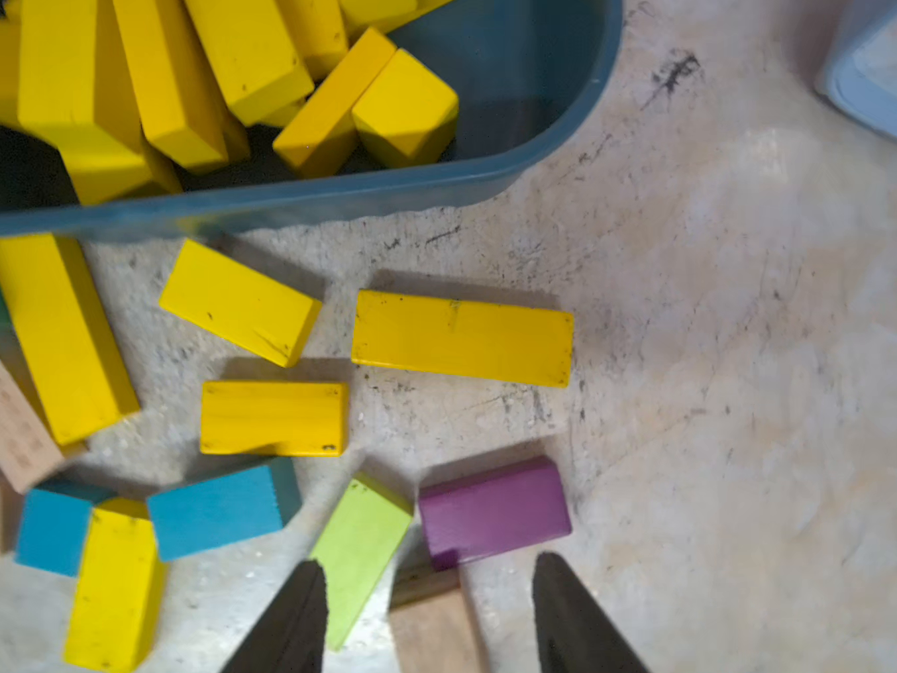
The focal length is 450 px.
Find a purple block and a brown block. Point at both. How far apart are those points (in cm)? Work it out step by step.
Purple block: at (493, 512), depth: about 18.2 cm
Brown block: at (430, 611), depth: about 16.6 cm
Gap in the image plane: about 3.9 cm
Depth gap = 18.2 - 16.6 = 1.6 cm
Total distance = sqrt(gap in the image plane^2 + depth gap^2) = sqrt(3.9^2 + 1.6^2) = 4.2 cm
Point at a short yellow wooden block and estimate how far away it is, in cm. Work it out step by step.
Location: (413, 333)
Edges: (354, 325), (572, 350)
Apparent size = sqrt((572 - 354)^2 + (350 - 325)^2) = 219 px
Actual size: about 9.0 cm
Depth = focal length * actual size / apparent size = 450 * 9.0 / 219 = 18.5 cm
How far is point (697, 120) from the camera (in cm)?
20.1
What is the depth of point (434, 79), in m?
0.17
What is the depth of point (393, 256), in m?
0.20
